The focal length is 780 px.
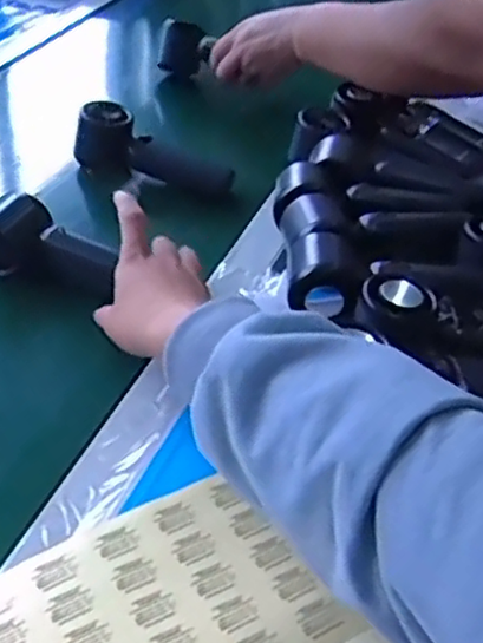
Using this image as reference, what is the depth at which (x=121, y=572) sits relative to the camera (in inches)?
17.07

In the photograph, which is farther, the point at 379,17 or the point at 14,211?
the point at 379,17

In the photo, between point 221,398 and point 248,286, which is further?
point 248,286

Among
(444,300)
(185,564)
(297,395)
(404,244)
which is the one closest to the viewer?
(297,395)

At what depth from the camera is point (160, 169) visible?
762 mm

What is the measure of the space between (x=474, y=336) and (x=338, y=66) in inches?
14.70

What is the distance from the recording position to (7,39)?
1301 mm

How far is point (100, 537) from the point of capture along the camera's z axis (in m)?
0.45

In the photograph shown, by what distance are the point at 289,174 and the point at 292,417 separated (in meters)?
0.40

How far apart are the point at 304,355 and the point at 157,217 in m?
0.43

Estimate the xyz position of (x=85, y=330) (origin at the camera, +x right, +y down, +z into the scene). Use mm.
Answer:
(-118, 7, 591)

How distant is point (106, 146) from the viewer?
2.568ft

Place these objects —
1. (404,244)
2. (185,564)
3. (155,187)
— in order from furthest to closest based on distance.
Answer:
(155,187)
(404,244)
(185,564)

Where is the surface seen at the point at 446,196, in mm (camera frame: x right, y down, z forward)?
(185, -113, 709)

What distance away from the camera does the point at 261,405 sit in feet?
1.27

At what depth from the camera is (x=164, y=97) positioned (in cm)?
102.7

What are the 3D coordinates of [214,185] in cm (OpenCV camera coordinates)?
(-2.7, -13.3, 76.1)

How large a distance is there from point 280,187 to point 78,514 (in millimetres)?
367

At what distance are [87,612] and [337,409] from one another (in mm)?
173

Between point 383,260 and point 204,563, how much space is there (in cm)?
28.8

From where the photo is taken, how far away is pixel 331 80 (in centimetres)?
83.2

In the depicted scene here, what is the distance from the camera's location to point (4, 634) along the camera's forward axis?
0.40 metres

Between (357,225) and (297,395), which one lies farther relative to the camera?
(357,225)
